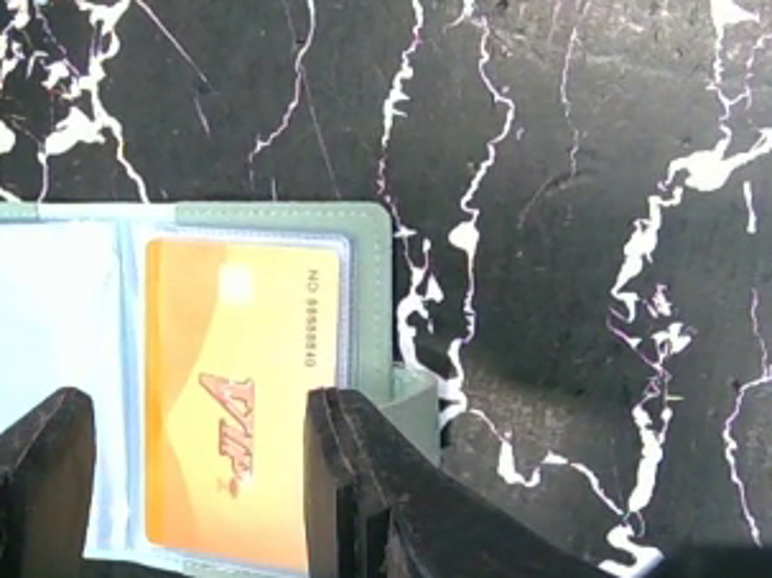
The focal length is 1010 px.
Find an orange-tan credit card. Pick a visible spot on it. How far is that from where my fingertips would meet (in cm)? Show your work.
Where the fingertips would meet: pixel (197, 405), depth: about 14.9 cm
Orange-tan credit card: pixel (240, 309), depth: about 26.0 cm
Ahead = object depth - fingertip depth = 26.0 - 14.9 = 11.1 cm
Right of the fingertips: about 0.5 cm
Down from the fingertips: about -1.2 cm
Straight-line distance = sqrt(ahead^2 + right^2 + down^2) = sqrt(11.1^2 + 0.5^2 + (-1.2)^2) = 11.2 cm
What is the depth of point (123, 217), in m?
0.277
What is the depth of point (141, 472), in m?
0.279
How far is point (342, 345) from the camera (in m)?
0.252
